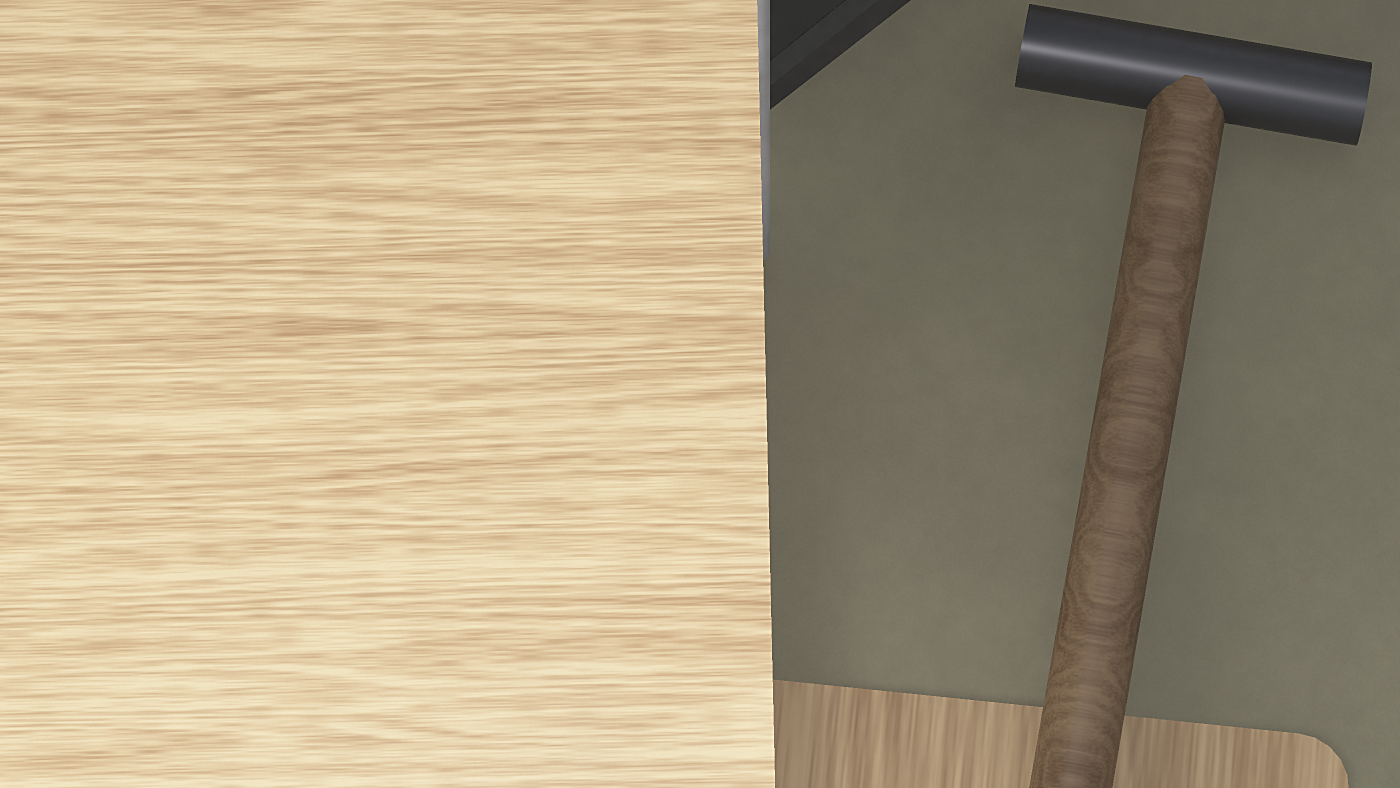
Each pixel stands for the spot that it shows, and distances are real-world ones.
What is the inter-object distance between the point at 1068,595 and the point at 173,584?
1.314ft

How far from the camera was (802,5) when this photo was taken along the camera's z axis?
1.539 metres

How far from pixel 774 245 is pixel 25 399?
0.410m

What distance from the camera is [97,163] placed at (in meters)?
1.248

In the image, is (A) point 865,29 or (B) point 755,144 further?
(A) point 865,29

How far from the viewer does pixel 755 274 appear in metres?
1.238

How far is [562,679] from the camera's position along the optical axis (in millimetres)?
1209

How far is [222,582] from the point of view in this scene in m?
1.217

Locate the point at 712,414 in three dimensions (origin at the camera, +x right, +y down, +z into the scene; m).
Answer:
(0.003, 0.005, 1.228)

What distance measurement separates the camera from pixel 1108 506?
60.58 inches

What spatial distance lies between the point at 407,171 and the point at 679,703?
0.152 metres

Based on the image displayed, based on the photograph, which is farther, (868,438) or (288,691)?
(868,438)

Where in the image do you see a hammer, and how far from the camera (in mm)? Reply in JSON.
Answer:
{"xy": [1150, 321], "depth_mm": 1555}

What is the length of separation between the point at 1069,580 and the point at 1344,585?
0.089 meters

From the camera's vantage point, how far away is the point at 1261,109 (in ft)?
5.180

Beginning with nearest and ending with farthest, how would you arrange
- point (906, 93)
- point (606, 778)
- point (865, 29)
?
point (606, 778) < point (865, 29) < point (906, 93)

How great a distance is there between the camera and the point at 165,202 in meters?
1.245

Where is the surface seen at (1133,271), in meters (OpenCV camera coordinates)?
(0.135, -0.038, 1.563)
